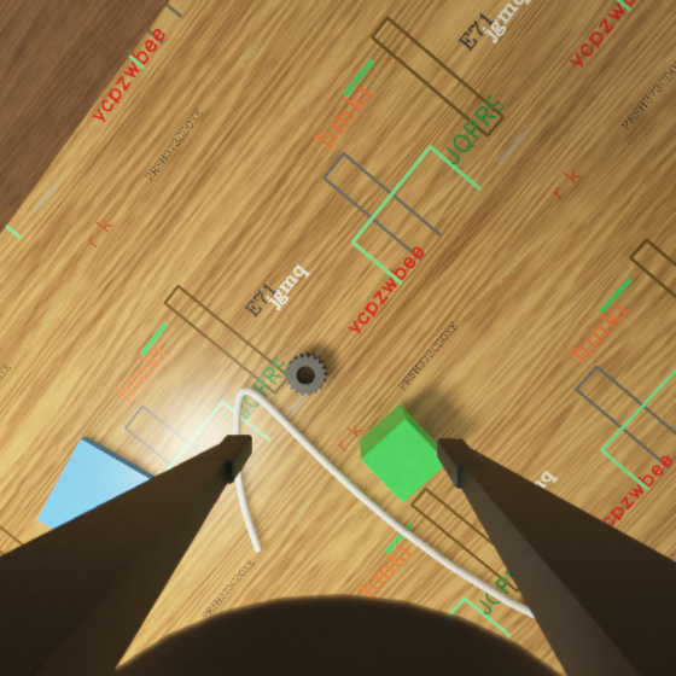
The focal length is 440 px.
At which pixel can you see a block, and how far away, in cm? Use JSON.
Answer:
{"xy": [400, 453], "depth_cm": 31.0}

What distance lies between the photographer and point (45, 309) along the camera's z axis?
35.5cm

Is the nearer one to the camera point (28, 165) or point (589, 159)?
point (589, 159)

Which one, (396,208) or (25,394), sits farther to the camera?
(25,394)

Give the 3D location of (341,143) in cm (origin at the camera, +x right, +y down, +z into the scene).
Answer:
(0.2, -15.0, 33.6)

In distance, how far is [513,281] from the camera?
341 mm

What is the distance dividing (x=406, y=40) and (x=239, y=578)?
1.474ft

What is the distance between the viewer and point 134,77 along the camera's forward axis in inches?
13.27

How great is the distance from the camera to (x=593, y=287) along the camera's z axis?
339mm

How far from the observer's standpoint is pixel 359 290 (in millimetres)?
345

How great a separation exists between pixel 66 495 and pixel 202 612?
150 mm

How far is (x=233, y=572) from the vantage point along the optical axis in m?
0.368

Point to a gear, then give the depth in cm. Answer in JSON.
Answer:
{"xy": [301, 382], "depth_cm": 34.0}

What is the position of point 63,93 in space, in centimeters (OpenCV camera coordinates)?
(-69.6, -61.9, 110.7)

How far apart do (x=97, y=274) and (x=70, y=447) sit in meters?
0.145

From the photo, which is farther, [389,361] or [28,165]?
[28,165]

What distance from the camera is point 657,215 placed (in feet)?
1.092

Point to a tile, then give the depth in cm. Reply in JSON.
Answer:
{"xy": [89, 482], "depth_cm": 35.8}

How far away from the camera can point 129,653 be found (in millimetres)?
378

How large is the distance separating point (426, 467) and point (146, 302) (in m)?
0.252
